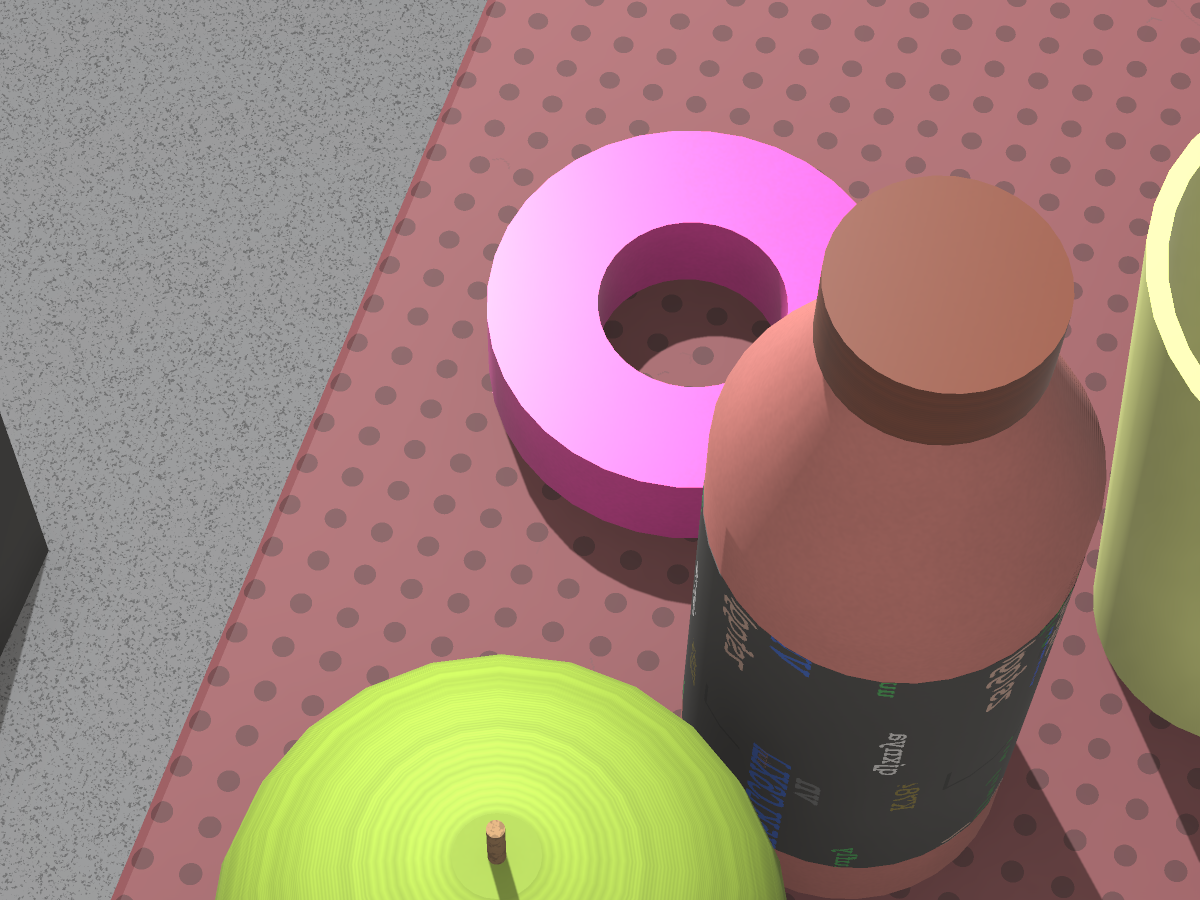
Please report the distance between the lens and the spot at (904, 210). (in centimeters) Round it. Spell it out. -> thirty-six centimetres
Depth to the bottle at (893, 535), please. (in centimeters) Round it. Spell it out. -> thirty-seven centimetres
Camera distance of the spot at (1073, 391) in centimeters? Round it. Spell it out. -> thirty-eight centimetres
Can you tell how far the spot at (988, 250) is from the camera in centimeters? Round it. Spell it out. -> thirty-five centimetres
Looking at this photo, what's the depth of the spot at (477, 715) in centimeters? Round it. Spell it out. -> forty-one centimetres
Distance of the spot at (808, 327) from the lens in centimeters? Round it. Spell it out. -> thirty-seven centimetres
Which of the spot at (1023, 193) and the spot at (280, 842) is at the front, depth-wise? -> the spot at (280, 842)
